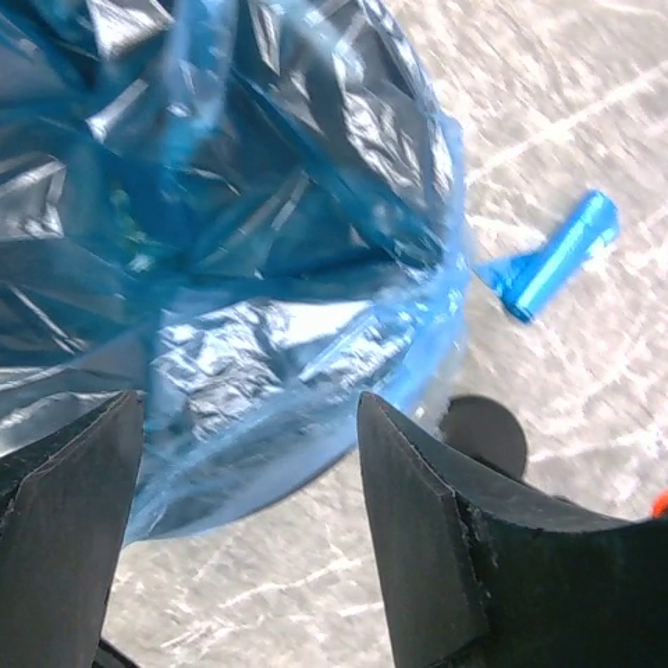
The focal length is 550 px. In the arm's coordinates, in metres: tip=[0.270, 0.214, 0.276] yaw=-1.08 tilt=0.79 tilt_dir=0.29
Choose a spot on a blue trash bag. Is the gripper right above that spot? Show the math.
Blue trash bag: pixel (191, 202)
Spot straight below the gripper: (239, 386)
Gap right in the picture: about -0.012 m
Gap up in the picture: about 0.058 m
Picture right, in the arm's axes = (cos(yaw), sin(yaw)) = (cos(-1.08), sin(-1.08)) = (0.471, -0.882)
Picture up, in the arm's axes = (-sin(yaw), cos(yaw)) = (0.882, 0.471)
Move = gap right * picture right + gap up * picture up = -0.012 * (0.471, -0.882) + 0.058 * (0.882, 0.471) = (0.046, 0.038) m
New position = tip + move = (0.270, 0.214) + (0.046, 0.038) = (0.316, 0.252) m
Length of the move = sqrt(0.046^2 + 0.038^2) = 0.060 m
Lined up (within 0.02 m)? 0.060 >= 0.02, so no
